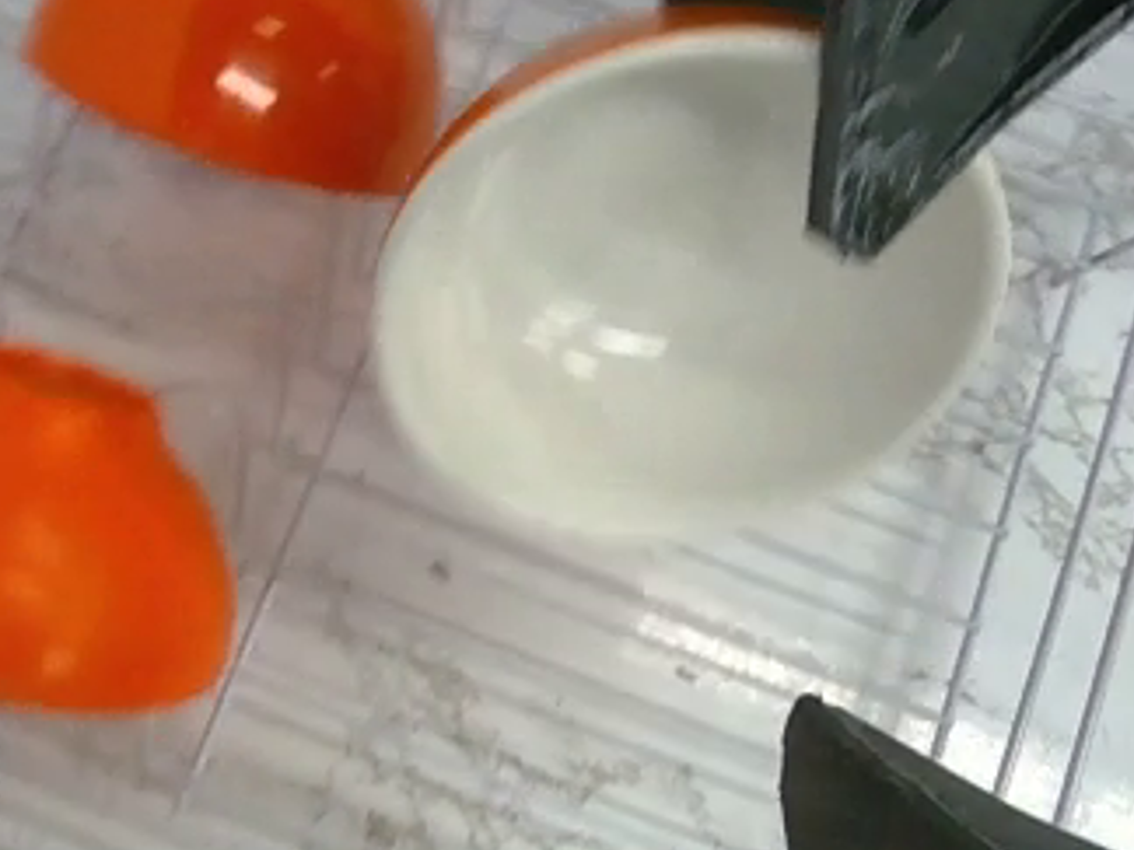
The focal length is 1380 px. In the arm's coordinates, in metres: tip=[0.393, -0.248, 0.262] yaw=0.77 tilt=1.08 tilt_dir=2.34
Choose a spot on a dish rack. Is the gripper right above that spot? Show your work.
Dish rack: at (467, 792)
Going straight down, the gripper lands at: (398, 812)
Offset right in the image: about 0.020 m
Offset up in the image: about 0.006 m
Image right, in the arm's axes = (cos(yaw), sin(yaw)) = (cos(0.77), sin(0.77)) = (0.718, 0.696)
Image up, in the arm's axes = (-sin(yaw), cos(yaw)) = (-0.696, 0.718)
Move = offset right * image right + offset up * image up = 0.020 * (0.718, 0.696) + 0.006 * (-0.696, 0.718) = (0.010, 0.018) m
Target = tip + move = (0.393, -0.248) + (0.010, 0.018) = (0.403, -0.230) m
Distance to move = sqrt(0.010^2 + 0.018^2) = 0.021 m
Lined up (within 0.02 m)? 0.021 >= 0.02, so no
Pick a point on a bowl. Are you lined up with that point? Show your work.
Bowl: at (624, 348)
Going straight down, the gripper lands at: (398, 812)
Offset right in the image: about 0.047 m
Offset up in the image: about 0.088 m
Image right, in the arm's axes = (cos(yaw), sin(yaw)) = (cos(0.77), sin(0.77)) = (0.718, 0.696)
Image up, in the arm's axes = (-sin(yaw), cos(yaw)) = (-0.696, 0.718)
Move = offset right * image right + offset up * image up = 0.047 * (0.718, 0.696) + 0.088 * (-0.696, 0.718) = (-0.028, 0.096) m
Target = tip + move = (0.393, -0.248) + (-0.028, 0.096) = (0.365, -0.152) m
Distance to move = sqrt((-0.028)^2 + 0.096^2) = 0.100 m
Lined up (within 0.02 m)? 0.100 >= 0.02, so no
